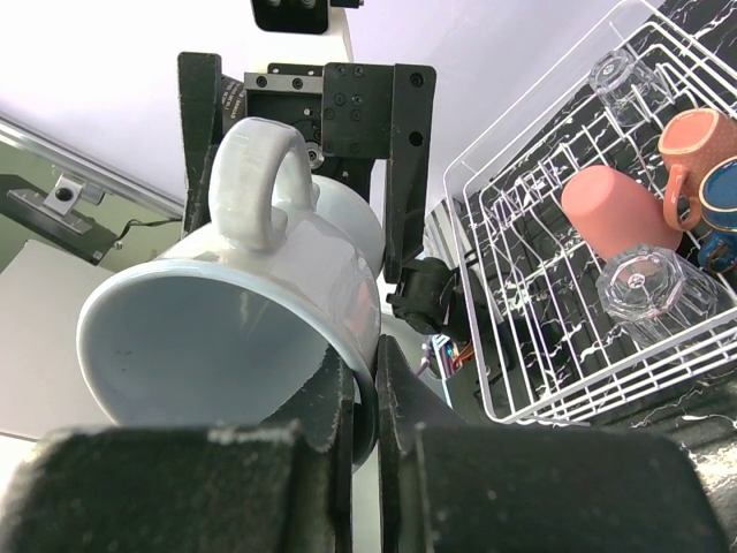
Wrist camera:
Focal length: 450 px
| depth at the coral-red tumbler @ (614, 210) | 40 cm. |
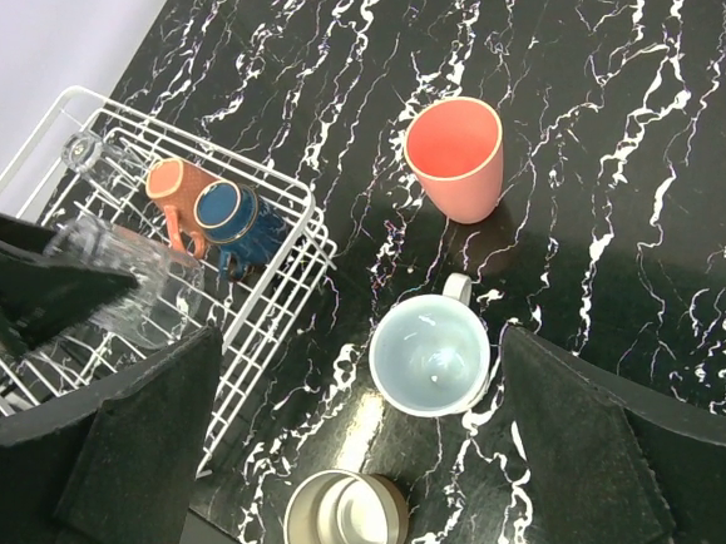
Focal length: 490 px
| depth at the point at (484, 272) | 45 cm. |
